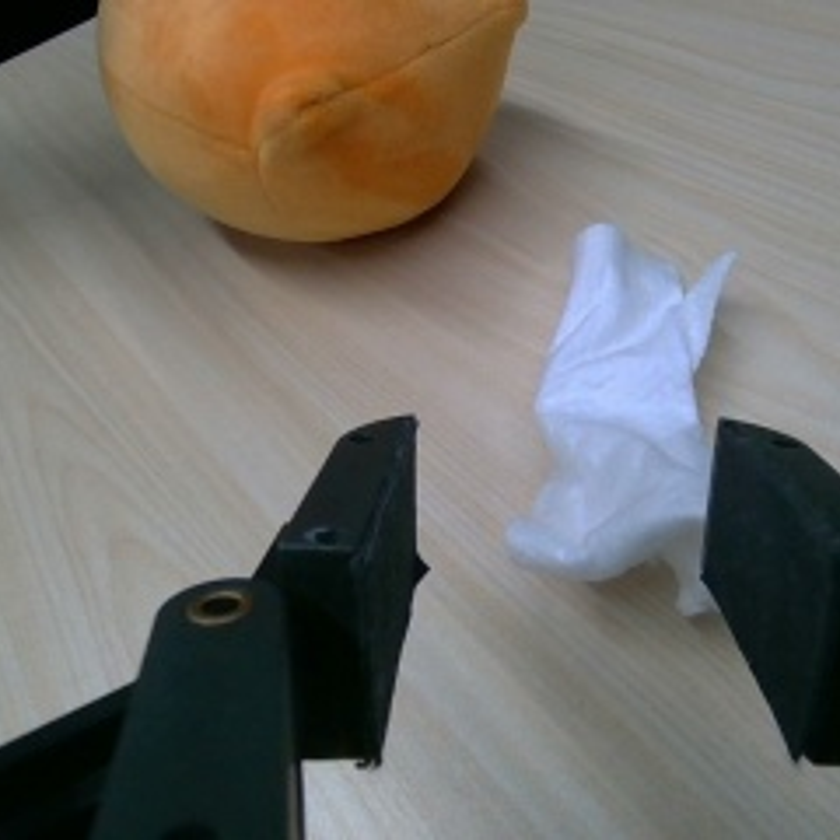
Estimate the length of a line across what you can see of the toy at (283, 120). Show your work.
Real span ~ 12.0 cm
Edges: (117, 120), (488, 120)
Apparent span = 488 - 117 = 371 px
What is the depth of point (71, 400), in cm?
26.6
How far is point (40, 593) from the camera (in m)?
0.21
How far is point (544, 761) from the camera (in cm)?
15.9
